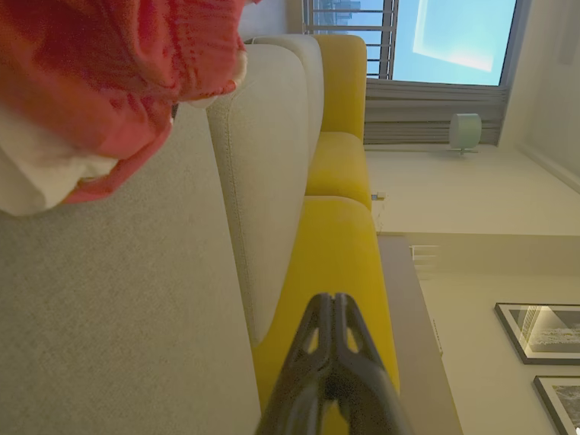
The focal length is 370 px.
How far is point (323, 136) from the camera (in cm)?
265.4
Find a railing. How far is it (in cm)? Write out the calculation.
Location: (351, 7)
Edges: (305, 30), (396, 30)
Size in pixels = 396 − 305 = 91 px
Physical size ≈ 86.4 cm
Depth = focal length × physical size ÷ size in pixels = 370 × 86.4 ÷ 91 = 351.3 cm
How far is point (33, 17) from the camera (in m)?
0.088
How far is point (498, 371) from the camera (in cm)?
163.9
